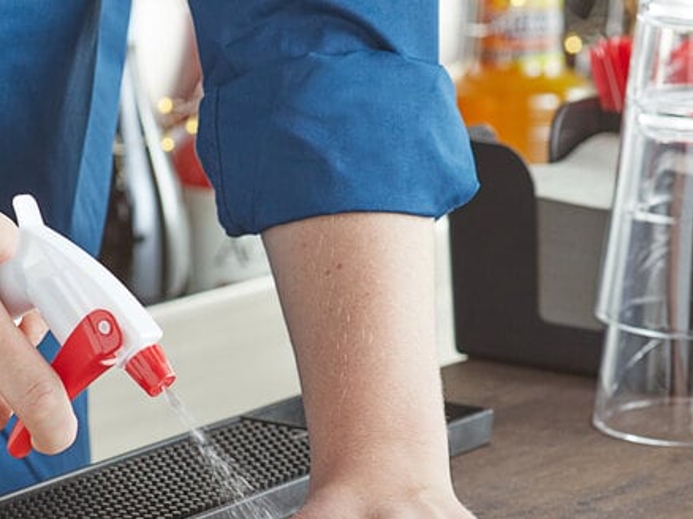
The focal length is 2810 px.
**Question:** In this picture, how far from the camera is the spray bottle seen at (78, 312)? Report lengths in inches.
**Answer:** 55.5

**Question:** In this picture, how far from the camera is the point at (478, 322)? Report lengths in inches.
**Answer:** 79.8

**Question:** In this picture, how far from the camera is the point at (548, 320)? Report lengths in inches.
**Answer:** 78.7

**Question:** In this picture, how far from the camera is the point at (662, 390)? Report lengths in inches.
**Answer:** 73.5

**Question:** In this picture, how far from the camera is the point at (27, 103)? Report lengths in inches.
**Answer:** 70.1

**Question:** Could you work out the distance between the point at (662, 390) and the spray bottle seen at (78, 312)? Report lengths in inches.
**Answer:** 22.3

